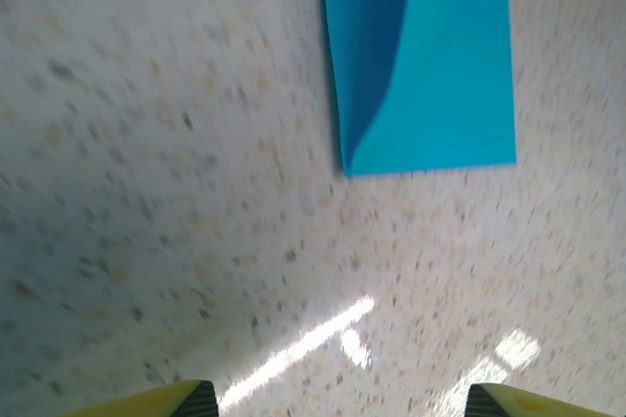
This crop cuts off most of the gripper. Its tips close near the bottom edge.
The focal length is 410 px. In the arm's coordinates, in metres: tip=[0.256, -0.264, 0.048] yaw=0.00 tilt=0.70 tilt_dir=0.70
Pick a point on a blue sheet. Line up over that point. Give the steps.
Blue sheet: at (423, 67)
Going straight down, the gripper lands at: (273, 356)
Gap right in the image ≈ 0.059 m
Gap up in the image ≈ 0.100 m
Image right, in the arm's axes = (cos(yaw), sin(yaw)) = (cos(0.00), sin(0.00)) = (1.000, 0.000)
Image up, in the arm's axes = (-sin(yaw), cos(yaw)) = (0.000, 1.000)
Move = gap right · image right + gap up · image up = 0.059 · (1.000, 0.000) + 0.100 · (0.000, 1.000) = (0.059, 0.100) m
Goal = tip + move = (0.256, -0.264) + (0.059, 0.100) = (0.315, -0.164) m
Distance to move = √(0.059² + 0.100²) = 0.116 m
Lined up already (within 0.02 m)? 0.116 ≥ 0.02, so no
